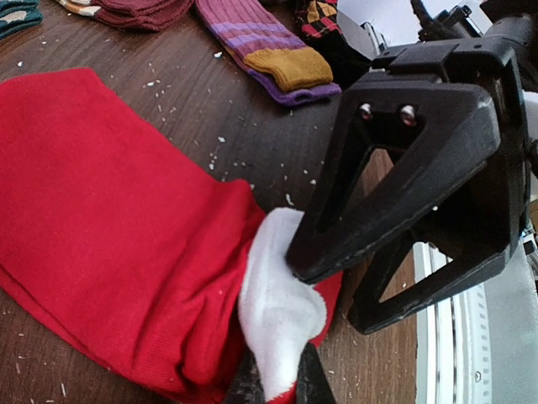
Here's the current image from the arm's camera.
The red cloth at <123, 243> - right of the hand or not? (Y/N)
N
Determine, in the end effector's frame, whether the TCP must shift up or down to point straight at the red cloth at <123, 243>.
up
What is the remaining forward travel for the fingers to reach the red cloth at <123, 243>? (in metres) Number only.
0.011
